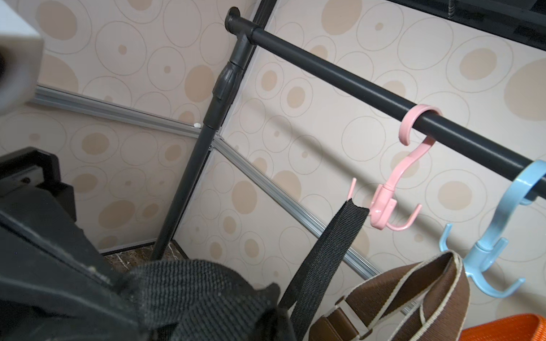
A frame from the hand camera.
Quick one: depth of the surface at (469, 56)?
0.509 m
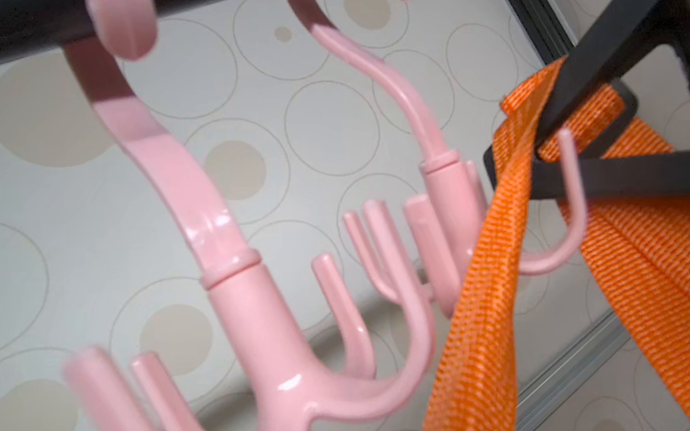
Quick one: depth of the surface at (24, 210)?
0.415 m
